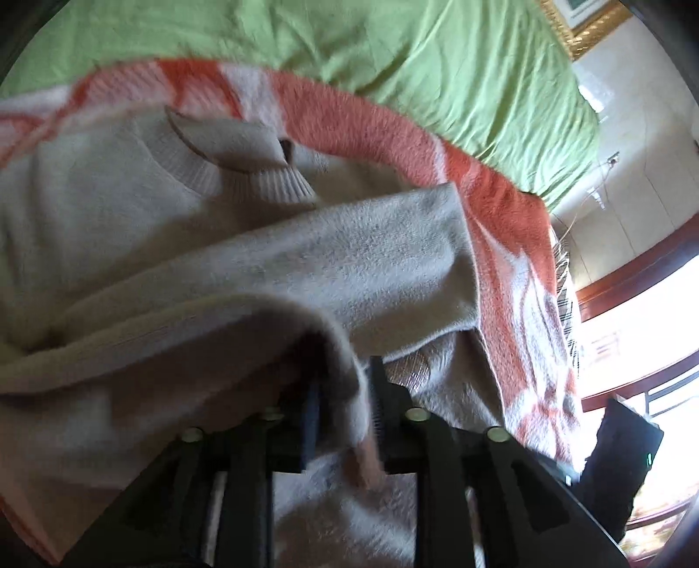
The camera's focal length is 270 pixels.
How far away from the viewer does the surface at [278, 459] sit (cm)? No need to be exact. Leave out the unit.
6
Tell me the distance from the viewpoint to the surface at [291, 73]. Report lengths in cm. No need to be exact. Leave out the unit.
19
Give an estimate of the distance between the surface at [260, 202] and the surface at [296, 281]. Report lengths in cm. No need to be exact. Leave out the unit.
6
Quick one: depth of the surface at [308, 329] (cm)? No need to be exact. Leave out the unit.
10
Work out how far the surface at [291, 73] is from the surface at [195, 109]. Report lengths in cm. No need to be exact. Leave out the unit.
9
